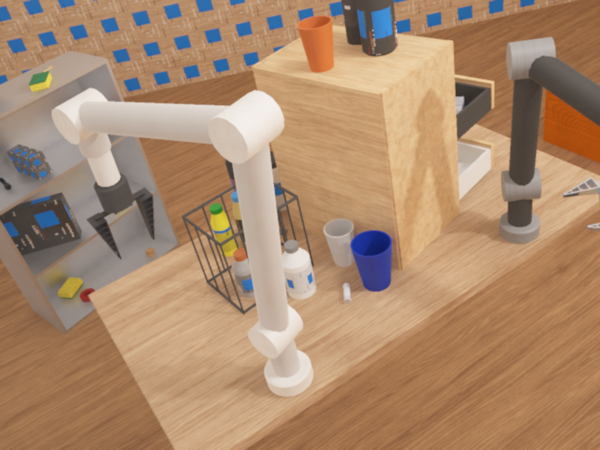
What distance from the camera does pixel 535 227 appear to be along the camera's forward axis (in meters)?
1.348

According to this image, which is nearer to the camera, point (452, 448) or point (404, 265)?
point (404, 265)

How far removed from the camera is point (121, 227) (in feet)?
10.023

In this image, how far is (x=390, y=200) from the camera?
1.259 meters

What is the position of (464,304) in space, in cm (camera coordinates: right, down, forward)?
(62.6, 30.4, 235.8)

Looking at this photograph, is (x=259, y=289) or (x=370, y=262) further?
(x=370, y=262)

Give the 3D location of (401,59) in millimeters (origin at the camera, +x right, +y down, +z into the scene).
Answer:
(198, -323, 1211)

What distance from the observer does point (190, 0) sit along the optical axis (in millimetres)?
4206

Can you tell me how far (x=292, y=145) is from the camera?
138.1 centimetres

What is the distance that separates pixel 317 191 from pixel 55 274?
1.870 m

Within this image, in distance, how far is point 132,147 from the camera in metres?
2.711

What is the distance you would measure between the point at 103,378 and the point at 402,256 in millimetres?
1539

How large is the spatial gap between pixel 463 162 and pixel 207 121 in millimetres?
975

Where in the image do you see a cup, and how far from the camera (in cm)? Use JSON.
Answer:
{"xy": [340, 243], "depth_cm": 136.3}

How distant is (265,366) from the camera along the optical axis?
1184 mm

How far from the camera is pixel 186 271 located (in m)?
1.511

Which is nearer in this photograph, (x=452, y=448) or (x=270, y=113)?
(x=270, y=113)

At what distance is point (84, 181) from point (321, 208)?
1.731 meters
